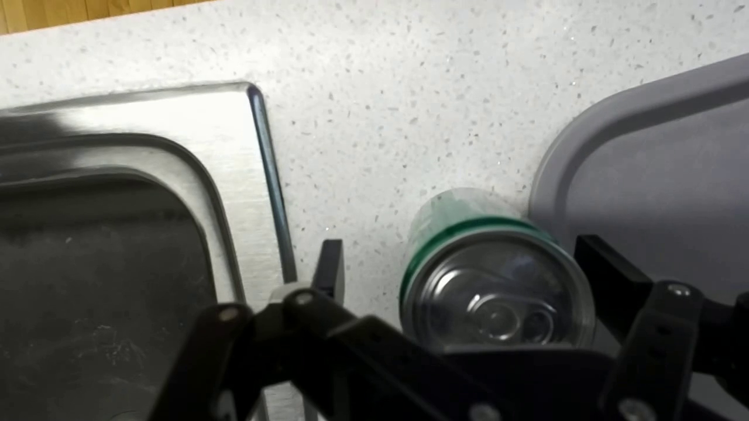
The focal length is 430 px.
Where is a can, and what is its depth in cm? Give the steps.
Location: (495, 288)
Edges: (405, 270), (578, 266)
Apparent size = √((578 − 405)² + (270 − 266)²) = 173 px
Actual size ≈ 4.9 cm
Depth = focal length × actual size / apparent size = 430 × 4.9 / 173 = 12.2 cm
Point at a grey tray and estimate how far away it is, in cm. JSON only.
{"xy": [641, 183], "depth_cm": 20.9}
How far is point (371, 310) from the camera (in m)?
0.234
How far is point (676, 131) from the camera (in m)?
0.204
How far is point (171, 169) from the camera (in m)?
0.237
